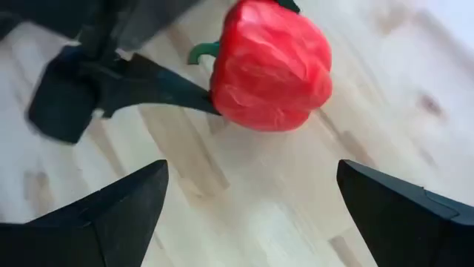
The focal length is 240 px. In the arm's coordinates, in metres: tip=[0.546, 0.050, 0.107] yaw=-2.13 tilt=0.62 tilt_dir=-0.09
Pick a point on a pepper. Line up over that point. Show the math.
Pepper: at (272, 84)
Where the gripper would land: (285, 178)
Gap right in the picture ≈ 0.005 m (as if seen from straight overhead; perspective puts the point's pixel left of the landing spot)
Gap up in the picture ≈ 0.050 m
Picture right, in the arm's axes = (cos(yaw), sin(yaw)) = (cos(-2.13), sin(-2.13)) = (-0.531, -0.848)
Picture up, in the arm's axes = (-sin(yaw), cos(yaw)) = (0.848, -0.531)
Move = gap right × picture right + gap up × picture up = 0.005 × (-0.531, -0.848) + 0.050 × (0.848, -0.531) = (0.040, -0.031) m
Goal = tip + move = (0.546, 0.050) + (0.040, -0.031) = (0.586, 0.019) m
Length of the move = √(0.040² + (-0.031)²) = 0.051 m
Already lined up (within 0.02 m)? 0.051 ≥ 0.02, so no
